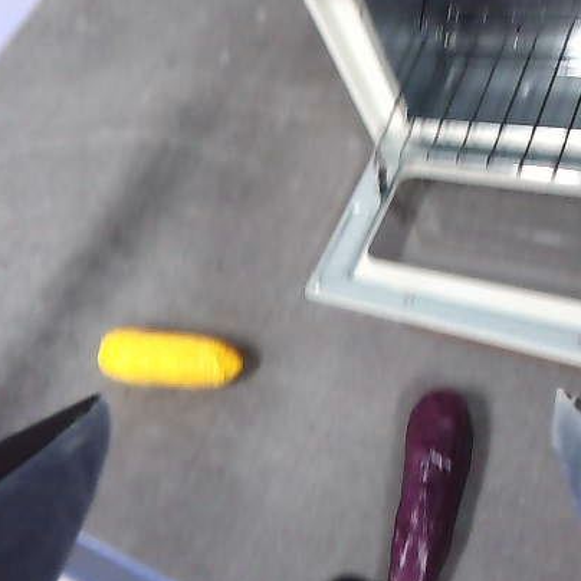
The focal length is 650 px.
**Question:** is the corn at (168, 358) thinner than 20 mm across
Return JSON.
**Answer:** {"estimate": false}

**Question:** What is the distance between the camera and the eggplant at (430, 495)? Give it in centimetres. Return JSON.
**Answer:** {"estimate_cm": 39.7}

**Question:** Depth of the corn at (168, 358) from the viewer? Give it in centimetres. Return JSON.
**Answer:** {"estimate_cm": 50.8}

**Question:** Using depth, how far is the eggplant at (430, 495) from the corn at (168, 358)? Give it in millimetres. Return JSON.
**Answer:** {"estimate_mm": 231}

